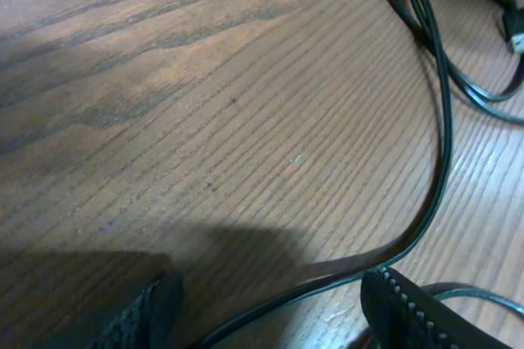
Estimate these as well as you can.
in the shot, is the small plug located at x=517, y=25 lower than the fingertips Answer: no
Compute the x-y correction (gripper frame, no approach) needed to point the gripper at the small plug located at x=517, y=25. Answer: 7.0 inches right, 2.7 inches up
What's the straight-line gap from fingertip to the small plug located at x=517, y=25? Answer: roughly 10.4 inches
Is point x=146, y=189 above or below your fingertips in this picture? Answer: above
